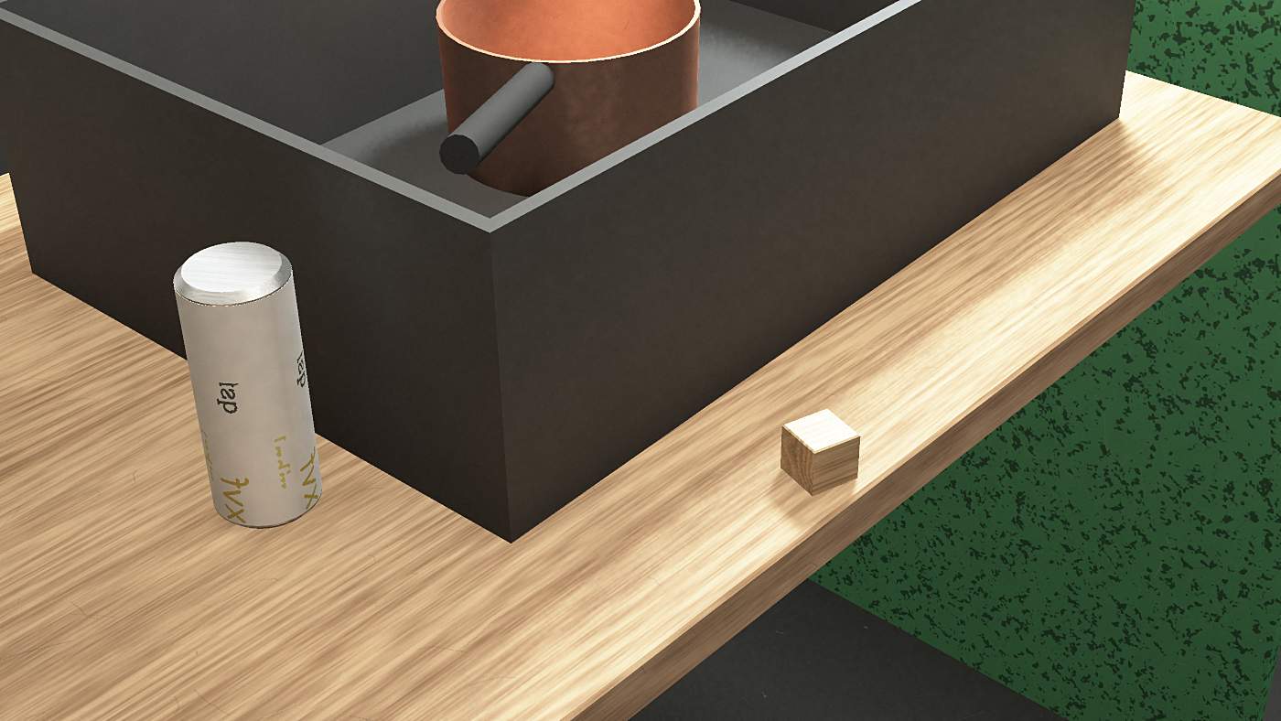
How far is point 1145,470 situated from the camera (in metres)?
1.57

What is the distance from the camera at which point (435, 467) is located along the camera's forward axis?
34.41 inches

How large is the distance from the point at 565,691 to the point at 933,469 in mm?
263

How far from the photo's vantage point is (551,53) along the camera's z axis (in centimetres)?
125.8

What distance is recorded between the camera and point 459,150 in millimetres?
941

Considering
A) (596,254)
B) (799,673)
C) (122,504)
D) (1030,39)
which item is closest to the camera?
(596,254)

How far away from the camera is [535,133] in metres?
1.12

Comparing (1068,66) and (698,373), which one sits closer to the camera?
(698,373)

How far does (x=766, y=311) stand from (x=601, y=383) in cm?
13.4

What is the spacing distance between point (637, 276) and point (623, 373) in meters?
0.05

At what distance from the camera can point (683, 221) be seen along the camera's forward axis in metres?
0.87

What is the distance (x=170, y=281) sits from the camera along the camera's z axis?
0.97 metres

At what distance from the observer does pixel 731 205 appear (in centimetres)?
90.2

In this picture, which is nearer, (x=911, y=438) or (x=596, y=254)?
(x=596, y=254)

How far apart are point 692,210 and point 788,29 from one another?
0.53 m

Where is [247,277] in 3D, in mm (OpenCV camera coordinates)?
(-177, -37, 807)

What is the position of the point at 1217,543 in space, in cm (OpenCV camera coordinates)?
(49.9, 15.9, 155.3)
